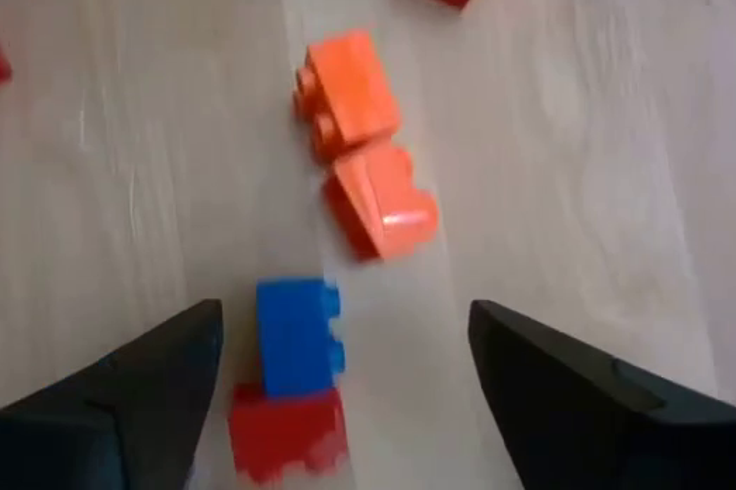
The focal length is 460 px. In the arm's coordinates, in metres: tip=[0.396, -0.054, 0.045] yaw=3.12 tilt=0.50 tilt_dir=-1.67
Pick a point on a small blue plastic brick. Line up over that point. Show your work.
Small blue plastic brick: at (294, 333)
Spot straight below the gripper: (338, 314)
Gap right in the image ≈ -0.012 m
Gap up in the image ≈ -0.005 m
Image right, in the arm's axes = (cos(yaw), sin(yaw)) = (cos(3.12), sin(3.12)) = (-1.000, 0.022)
Image up, in the arm's axes = (-sin(yaw), cos(yaw)) = (-0.022, -1.000)
Move = gap right * image right + gap up * image up = -0.012 * (-1.000, 0.022) + (-0.005) * (-0.022, -1.000) = (0.012, 0.005) m
Goal = tip + move = (0.396, -0.054) + (0.012, 0.005) = (0.408, -0.049) m
Length of the move = sqrt(0.012^2 + 0.005^2) = 0.013 m
Lined up before moving (within 0.02 m)? 0.013 < 0.02, so yes
